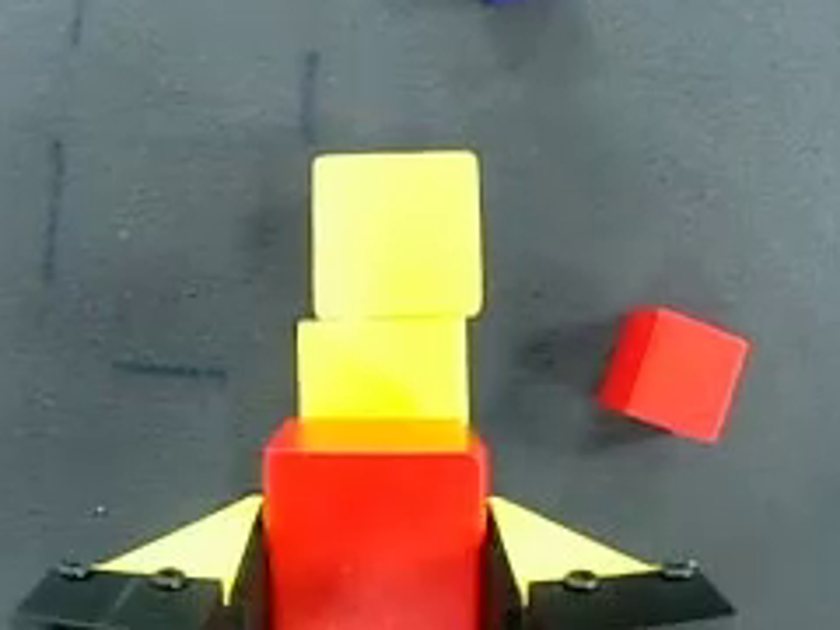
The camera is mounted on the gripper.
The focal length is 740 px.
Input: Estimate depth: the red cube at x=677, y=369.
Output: The depth is 18.8 centimeters.
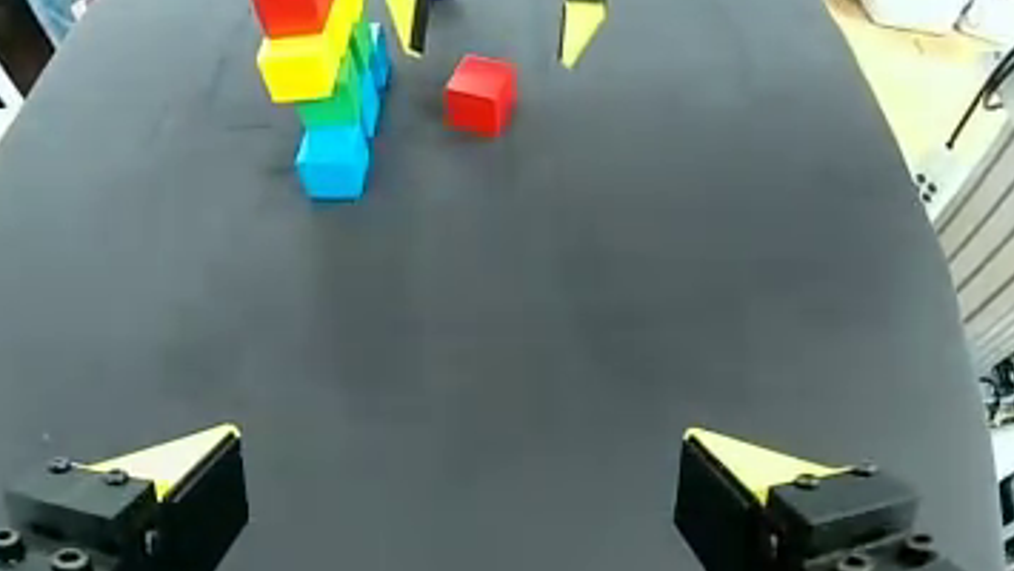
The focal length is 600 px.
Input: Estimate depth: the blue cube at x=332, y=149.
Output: The depth is 31.0 centimeters.
